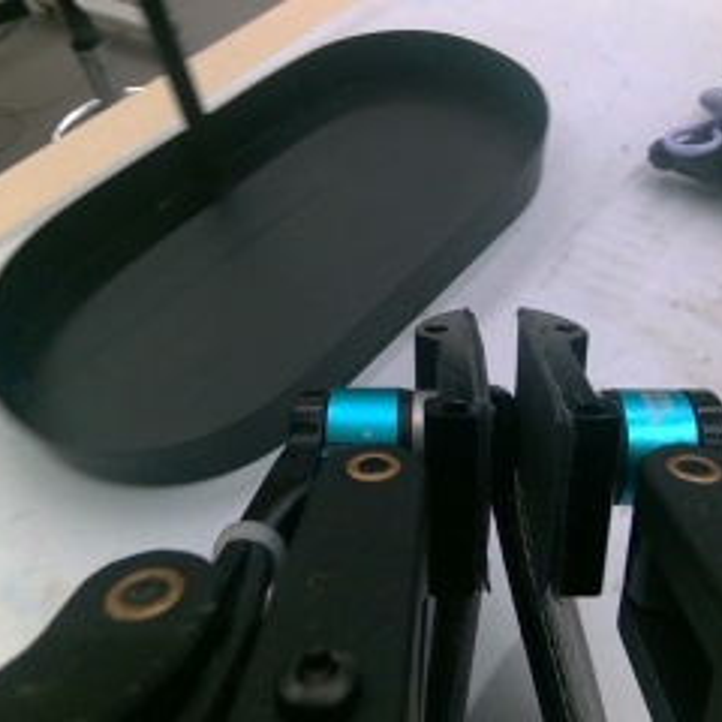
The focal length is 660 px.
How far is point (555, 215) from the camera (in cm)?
32.8
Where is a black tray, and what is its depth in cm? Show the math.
Pixel: (203, 296)
Edges: (44, 437), (488, 49)
Size in pixels = √((488 − 44)² + (437 − 49)²) = 590 px
Actual size ≈ 29.6 cm
Depth = focal length × actual size ÷ size in pixels = 660 × 29.6 ÷ 590 = 33.1 cm
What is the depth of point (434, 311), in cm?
29.4
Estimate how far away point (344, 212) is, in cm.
33.4
